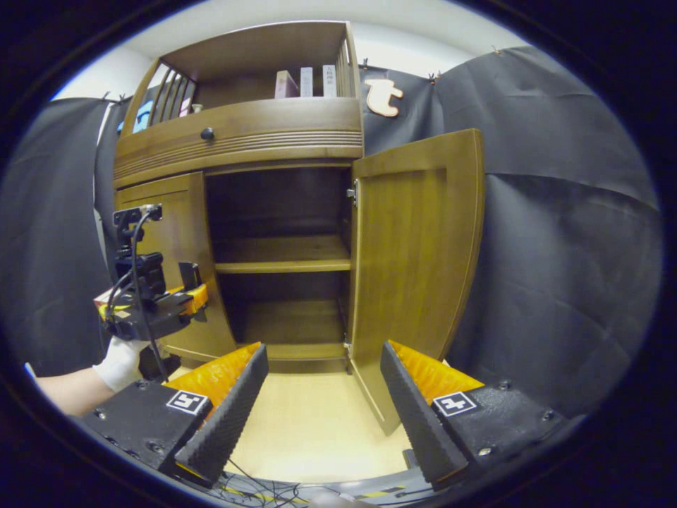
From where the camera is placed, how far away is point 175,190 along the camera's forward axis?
13.30 inches

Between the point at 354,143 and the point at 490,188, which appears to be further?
the point at 490,188

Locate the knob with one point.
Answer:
(207, 133)

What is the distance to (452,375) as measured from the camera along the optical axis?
3.62 inches

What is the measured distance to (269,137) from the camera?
0.338 m

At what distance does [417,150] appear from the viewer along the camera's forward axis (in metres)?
0.196

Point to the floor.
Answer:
[309, 430]

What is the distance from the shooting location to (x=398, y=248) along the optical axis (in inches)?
10.67

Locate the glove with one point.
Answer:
[119,363]

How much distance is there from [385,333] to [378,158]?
0.944 feet

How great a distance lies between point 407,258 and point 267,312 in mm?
616

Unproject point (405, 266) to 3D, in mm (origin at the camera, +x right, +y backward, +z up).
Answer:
(79, -257, -16)

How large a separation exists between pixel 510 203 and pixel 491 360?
0.683 metres

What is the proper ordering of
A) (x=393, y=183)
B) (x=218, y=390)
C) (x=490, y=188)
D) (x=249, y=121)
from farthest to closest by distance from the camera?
(x=490, y=188)
(x=249, y=121)
(x=393, y=183)
(x=218, y=390)

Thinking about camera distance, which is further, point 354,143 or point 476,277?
point 476,277

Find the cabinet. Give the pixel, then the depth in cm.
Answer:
(239,134), 32.7 cm

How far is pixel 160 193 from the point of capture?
0.331m

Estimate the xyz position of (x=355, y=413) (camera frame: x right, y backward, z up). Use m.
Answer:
(0.049, -0.416, -0.435)

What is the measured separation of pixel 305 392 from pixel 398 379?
0.518 metres

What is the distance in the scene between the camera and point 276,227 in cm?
75.6

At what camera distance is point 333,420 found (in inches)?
15.54
